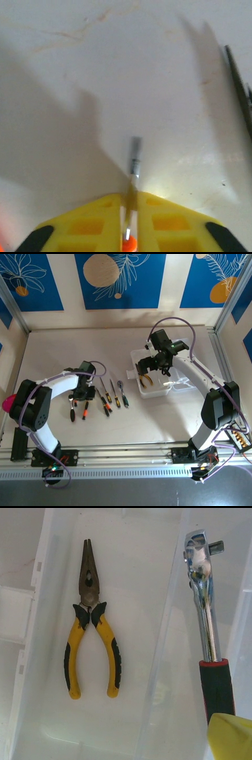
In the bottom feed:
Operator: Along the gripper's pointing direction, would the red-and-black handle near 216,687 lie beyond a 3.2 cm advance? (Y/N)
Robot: Y
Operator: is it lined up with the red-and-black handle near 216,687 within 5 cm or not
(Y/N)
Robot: N
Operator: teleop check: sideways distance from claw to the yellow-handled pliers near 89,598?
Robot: 0.7 cm left
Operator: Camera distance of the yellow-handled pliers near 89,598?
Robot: 22.5 cm
